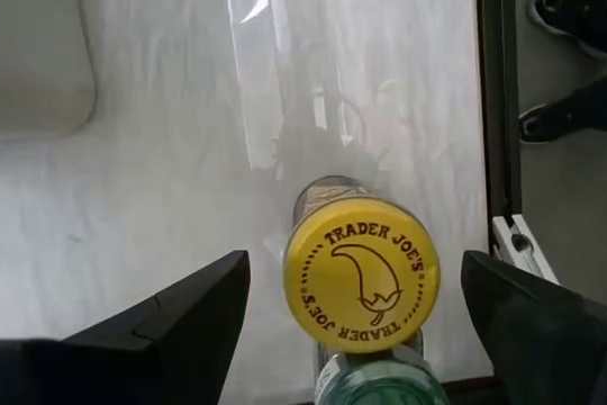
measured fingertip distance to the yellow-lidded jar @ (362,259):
0.5 centimetres
